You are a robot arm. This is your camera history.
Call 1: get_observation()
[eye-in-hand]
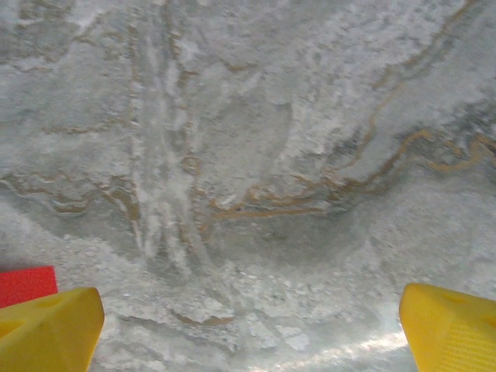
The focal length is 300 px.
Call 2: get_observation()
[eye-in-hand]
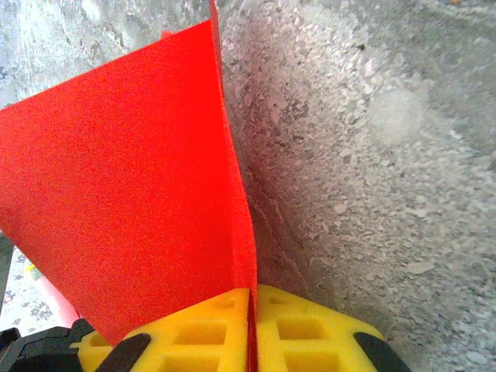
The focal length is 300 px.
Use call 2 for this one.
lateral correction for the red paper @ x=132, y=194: left 4.0 centimeters
